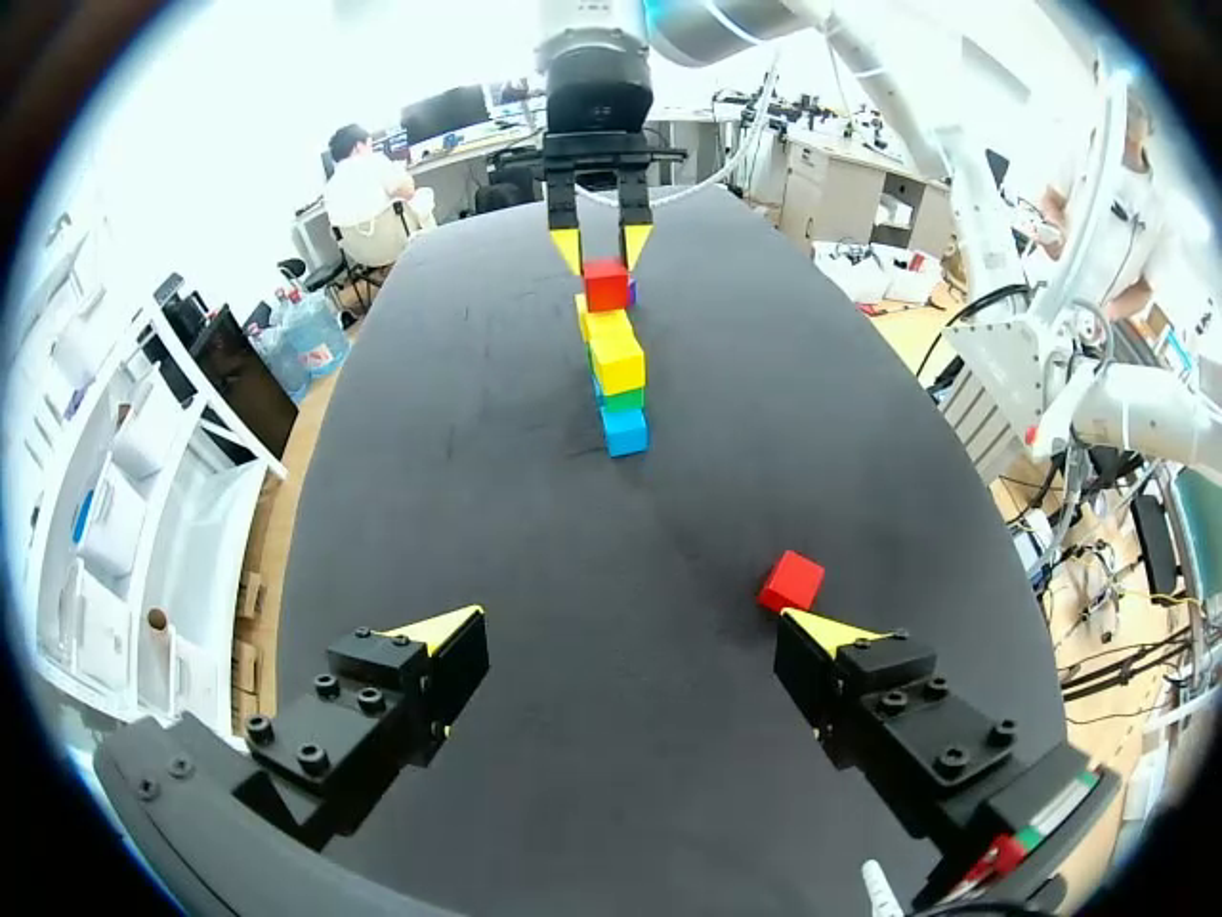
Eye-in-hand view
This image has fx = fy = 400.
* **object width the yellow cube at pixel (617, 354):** 1.3 inches
